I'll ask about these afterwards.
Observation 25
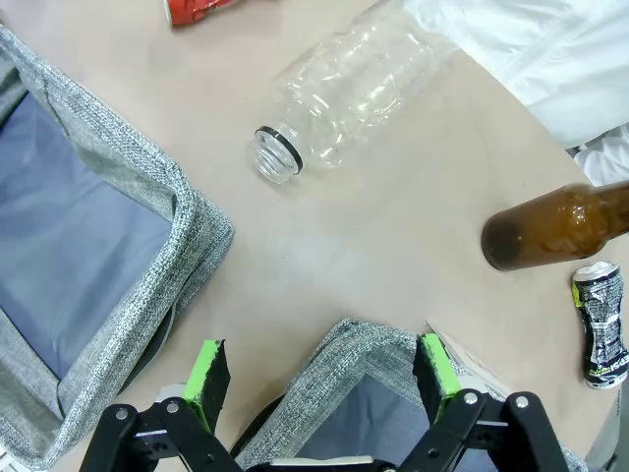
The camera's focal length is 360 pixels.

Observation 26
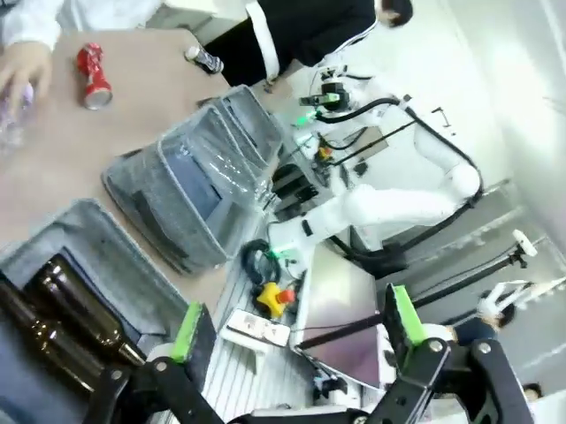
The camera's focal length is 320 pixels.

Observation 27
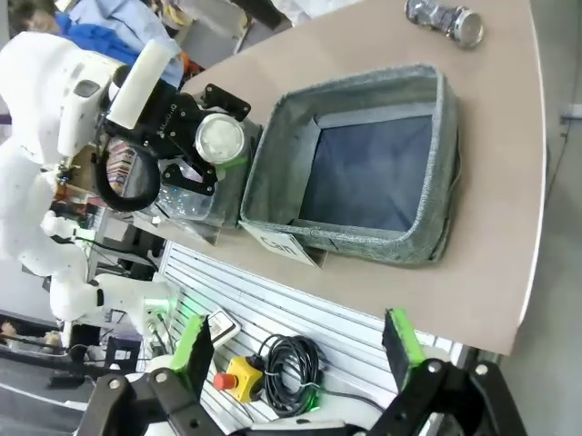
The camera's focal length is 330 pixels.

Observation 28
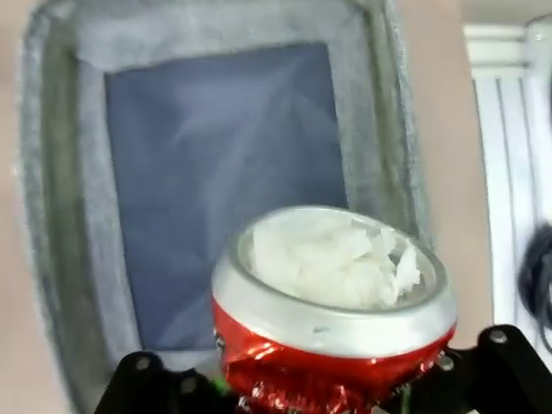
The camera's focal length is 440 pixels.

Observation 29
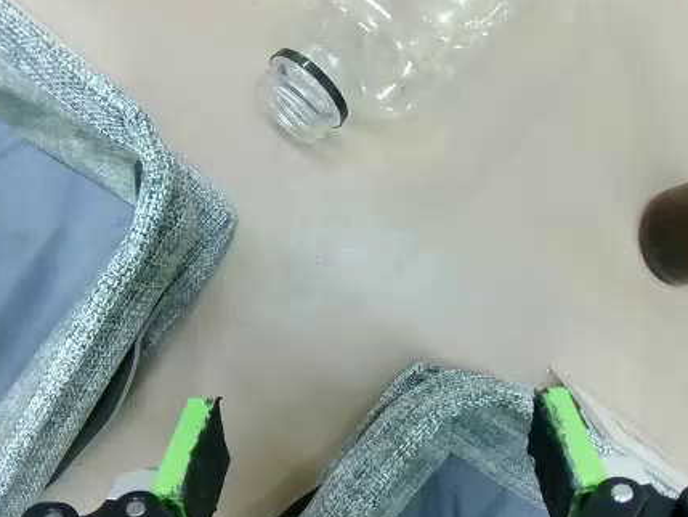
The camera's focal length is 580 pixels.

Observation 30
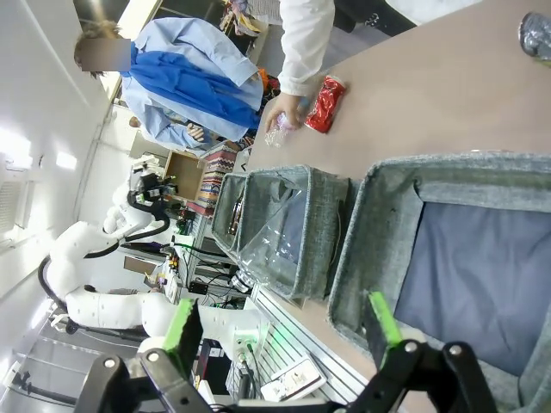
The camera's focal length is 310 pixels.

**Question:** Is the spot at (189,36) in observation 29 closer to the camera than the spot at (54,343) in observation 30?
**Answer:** yes

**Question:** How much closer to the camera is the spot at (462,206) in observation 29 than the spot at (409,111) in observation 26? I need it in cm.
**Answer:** 66.3 cm

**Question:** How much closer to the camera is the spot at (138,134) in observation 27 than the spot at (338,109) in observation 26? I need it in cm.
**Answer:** 64.3 cm

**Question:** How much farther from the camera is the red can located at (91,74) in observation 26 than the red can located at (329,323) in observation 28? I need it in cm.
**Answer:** 34.4 cm

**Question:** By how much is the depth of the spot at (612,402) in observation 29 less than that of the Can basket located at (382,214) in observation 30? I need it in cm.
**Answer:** 13.3 cm

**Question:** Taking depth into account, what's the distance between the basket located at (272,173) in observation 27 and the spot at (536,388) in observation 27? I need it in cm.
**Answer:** 98.2 cm

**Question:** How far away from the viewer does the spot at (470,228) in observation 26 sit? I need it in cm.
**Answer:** 334.3 cm

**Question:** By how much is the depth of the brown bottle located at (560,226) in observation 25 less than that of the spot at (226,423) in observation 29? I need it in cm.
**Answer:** 4.9 cm

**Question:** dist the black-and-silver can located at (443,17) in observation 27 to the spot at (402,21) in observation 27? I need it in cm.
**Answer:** 12.3 cm

